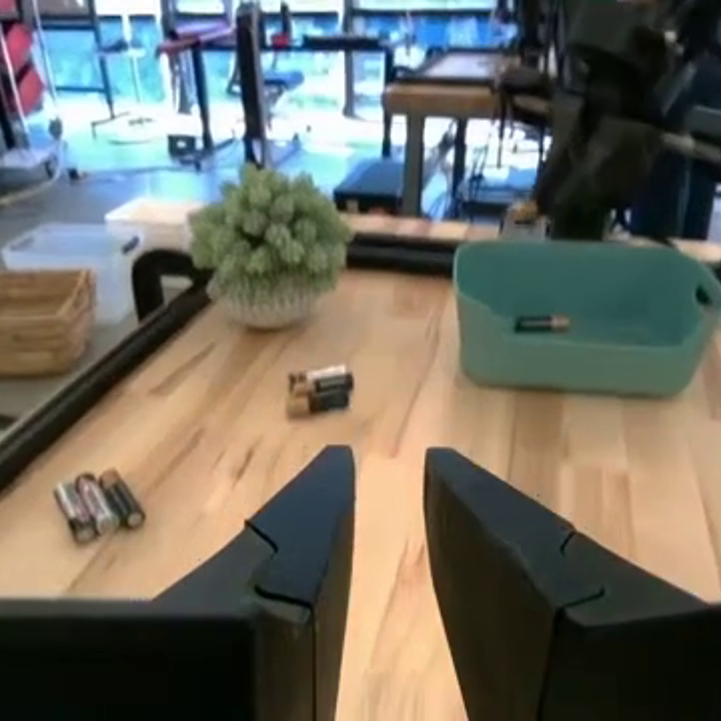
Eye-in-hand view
**Would you say the plant at (273, 233) is wider than 20 cm? (Y/N)**
N

**Where along the depth axis is the plant at (273, 233), counting from the camera? No need to be exact.**
approx. 55 cm

**Would you mind estimating how wide the teal bin at (641, 301) is? No need to be exact.**
approx. 19 cm

**Roughly how far is the teal bin at (641, 301) from the plant at (273, 233) in the actual scene? No need to be exact.**
approx. 34 cm

